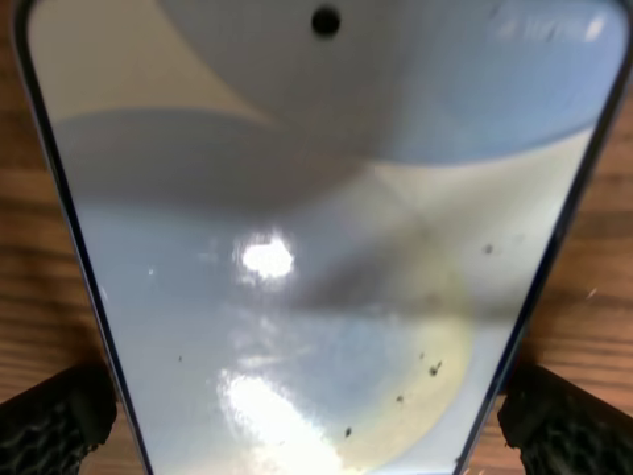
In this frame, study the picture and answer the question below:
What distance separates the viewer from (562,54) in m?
0.058

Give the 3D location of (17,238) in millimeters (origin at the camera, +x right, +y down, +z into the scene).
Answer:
(-53, 0, 72)

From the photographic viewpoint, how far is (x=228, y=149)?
6.2cm

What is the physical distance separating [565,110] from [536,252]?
0.99 inches

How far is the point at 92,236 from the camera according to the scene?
0.228 feet

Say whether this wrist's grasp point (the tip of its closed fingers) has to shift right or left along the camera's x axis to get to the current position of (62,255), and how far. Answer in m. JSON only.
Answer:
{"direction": "left", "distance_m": 0.039}

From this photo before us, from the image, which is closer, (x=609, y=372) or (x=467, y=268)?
(x=467, y=268)

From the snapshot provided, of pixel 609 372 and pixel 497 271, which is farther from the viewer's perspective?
pixel 609 372

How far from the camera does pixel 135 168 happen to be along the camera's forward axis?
0.207 ft

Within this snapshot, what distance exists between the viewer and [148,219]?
68 millimetres

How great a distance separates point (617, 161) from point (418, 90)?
37 mm

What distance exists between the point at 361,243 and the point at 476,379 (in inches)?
1.74

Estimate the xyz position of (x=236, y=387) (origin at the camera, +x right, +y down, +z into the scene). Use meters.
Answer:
(-0.017, 0.031, 0.087)

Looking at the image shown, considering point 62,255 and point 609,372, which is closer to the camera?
point 62,255

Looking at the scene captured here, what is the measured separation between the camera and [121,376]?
8.8cm

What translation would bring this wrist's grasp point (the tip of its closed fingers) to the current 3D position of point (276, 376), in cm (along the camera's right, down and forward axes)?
(-0.1, -0.6, -0.9)

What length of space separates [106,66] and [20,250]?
0.040m

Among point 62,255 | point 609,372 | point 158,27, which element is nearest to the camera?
point 158,27

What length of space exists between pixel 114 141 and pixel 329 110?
0.104ft

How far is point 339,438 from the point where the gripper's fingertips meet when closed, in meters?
0.016

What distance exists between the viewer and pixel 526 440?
91 mm

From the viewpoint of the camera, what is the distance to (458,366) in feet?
0.290

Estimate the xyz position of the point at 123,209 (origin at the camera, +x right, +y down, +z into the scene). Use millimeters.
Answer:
(-31, -5, 67)

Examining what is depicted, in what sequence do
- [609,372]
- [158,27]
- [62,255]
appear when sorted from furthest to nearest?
[609,372], [62,255], [158,27]

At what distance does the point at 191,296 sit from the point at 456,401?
0.061 metres

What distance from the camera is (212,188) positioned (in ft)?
0.214
